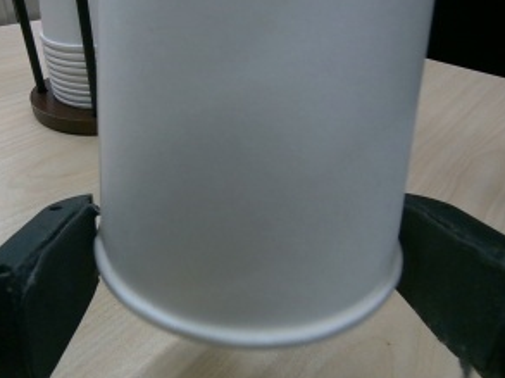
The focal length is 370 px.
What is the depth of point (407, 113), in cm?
6.4
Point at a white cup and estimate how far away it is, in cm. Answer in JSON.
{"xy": [259, 71], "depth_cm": 5.3}
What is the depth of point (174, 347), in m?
0.14
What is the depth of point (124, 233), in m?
0.07
